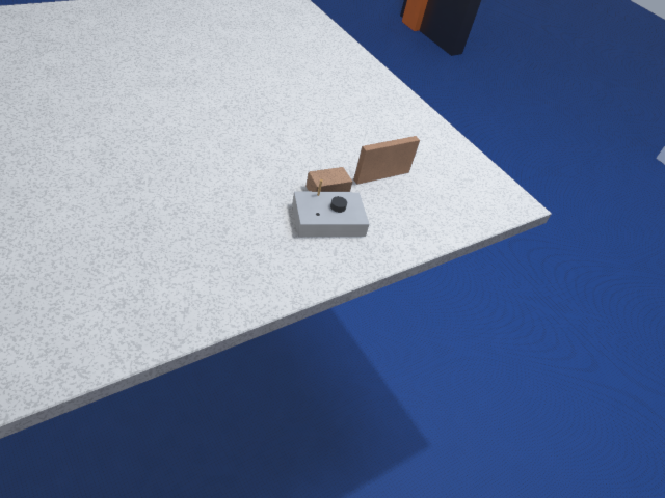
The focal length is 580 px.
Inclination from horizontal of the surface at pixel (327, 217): 0°
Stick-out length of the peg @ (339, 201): 13 mm
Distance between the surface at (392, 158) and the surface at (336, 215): 195 mm
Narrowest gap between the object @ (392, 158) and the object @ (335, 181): 28 mm
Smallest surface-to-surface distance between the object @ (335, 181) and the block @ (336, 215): 7 mm
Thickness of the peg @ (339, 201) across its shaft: 29 mm
